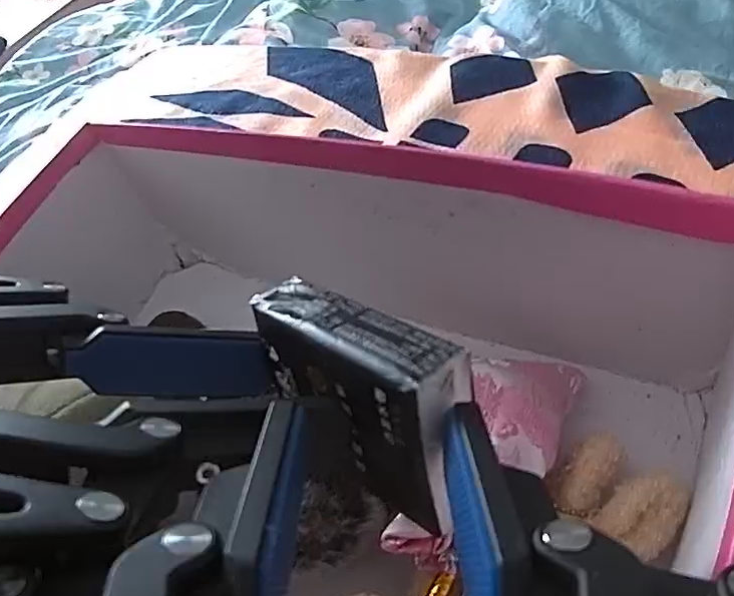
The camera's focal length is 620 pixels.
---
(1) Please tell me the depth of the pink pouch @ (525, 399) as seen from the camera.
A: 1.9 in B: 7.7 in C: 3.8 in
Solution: B
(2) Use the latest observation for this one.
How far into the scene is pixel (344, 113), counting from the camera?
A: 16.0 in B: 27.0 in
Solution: A
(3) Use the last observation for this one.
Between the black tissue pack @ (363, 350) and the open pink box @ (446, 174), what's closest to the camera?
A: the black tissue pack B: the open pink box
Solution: A
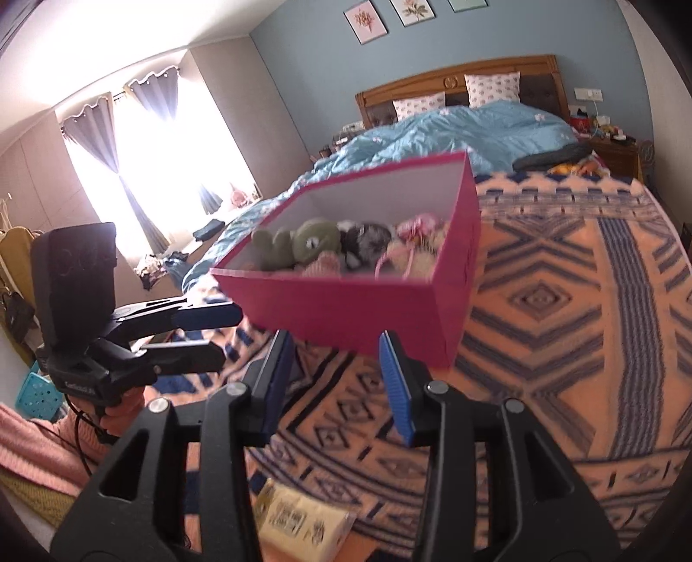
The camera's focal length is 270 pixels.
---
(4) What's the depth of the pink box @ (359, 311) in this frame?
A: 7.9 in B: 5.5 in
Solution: A
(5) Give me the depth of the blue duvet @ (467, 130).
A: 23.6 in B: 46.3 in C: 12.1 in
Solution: B
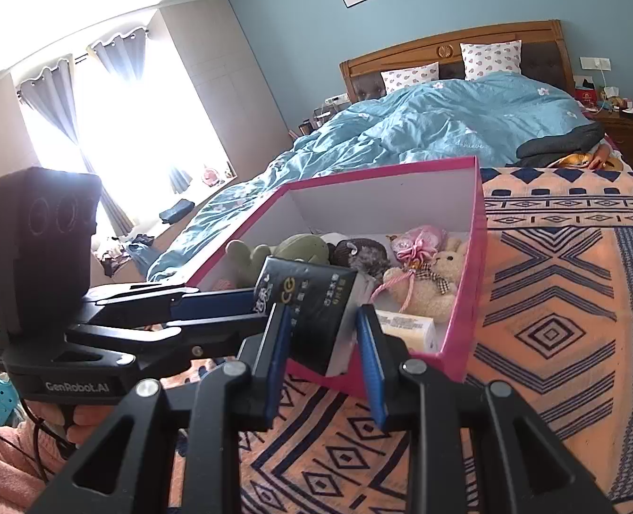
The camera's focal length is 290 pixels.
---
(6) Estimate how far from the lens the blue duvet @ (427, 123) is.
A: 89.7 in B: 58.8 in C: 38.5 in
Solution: C
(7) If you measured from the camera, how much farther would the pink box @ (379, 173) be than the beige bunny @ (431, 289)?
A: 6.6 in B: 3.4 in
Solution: B
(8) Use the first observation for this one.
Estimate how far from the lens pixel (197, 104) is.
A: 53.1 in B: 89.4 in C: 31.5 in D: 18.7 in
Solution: D
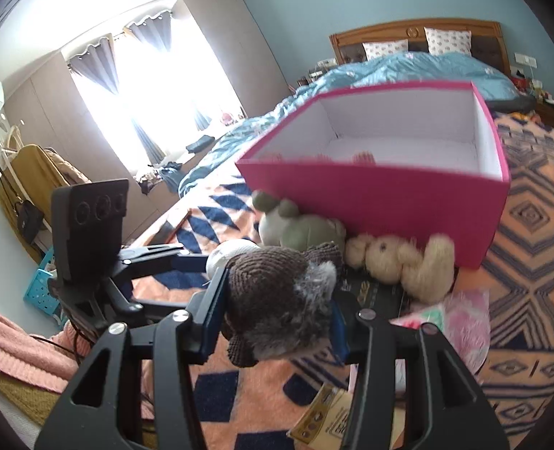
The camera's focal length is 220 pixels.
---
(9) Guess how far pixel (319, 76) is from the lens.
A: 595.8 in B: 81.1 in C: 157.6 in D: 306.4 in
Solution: B
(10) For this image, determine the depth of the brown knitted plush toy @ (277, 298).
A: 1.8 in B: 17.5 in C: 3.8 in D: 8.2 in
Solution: C
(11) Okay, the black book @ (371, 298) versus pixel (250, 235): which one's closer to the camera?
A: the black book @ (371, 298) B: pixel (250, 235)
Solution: A
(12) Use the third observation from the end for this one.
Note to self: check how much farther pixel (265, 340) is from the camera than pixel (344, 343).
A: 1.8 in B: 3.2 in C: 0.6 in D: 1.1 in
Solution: B
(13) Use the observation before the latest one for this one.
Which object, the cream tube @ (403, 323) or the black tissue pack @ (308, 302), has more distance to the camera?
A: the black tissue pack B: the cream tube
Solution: B
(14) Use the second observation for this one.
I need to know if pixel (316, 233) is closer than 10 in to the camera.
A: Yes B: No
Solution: B
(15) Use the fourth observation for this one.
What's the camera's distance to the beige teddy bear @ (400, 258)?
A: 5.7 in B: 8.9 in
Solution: A
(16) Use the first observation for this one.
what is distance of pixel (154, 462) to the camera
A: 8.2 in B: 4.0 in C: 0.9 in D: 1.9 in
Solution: B
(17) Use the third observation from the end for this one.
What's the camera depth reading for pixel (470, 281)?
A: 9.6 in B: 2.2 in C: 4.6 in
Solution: A
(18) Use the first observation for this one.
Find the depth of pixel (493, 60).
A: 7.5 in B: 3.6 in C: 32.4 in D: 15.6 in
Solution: D
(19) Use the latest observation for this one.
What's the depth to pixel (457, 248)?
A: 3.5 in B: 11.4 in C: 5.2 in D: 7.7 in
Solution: C
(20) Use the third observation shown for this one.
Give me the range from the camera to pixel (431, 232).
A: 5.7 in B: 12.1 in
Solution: B
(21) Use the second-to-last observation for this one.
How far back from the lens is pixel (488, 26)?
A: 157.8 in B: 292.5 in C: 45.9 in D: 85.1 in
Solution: C
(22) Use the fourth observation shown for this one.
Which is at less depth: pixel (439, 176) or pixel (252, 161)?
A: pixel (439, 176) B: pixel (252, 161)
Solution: A
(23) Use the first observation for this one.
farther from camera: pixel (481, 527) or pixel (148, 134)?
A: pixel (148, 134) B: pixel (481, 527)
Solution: A
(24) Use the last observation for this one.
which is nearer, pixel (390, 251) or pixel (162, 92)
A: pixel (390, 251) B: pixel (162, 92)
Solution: A
